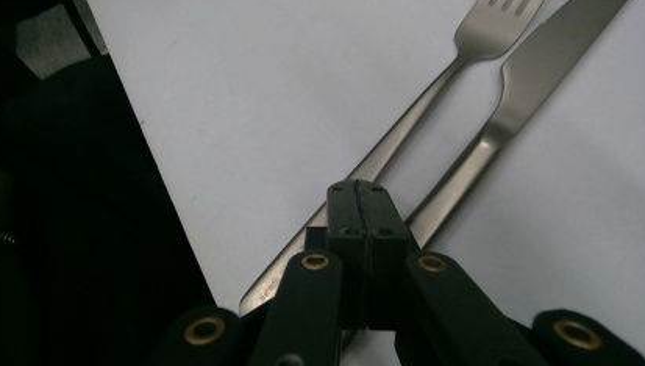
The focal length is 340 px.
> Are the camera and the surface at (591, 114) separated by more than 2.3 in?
Yes
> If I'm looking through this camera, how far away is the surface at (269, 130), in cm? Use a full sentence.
The distance from the camera to the surface at (269, 130) is 14.1 cm.
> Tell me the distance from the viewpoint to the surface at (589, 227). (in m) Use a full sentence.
The distance from the camera to the surface at (589, 227) is 0.108 m.
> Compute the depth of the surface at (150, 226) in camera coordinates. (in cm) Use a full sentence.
From the lens, the surface at (150, 226) is about 14.1 cm away.
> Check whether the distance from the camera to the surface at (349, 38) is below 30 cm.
Yes
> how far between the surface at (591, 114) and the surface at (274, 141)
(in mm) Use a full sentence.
The surface at (274, 141) lies at a distance from the surface at (591, 114) of about 117 mm.
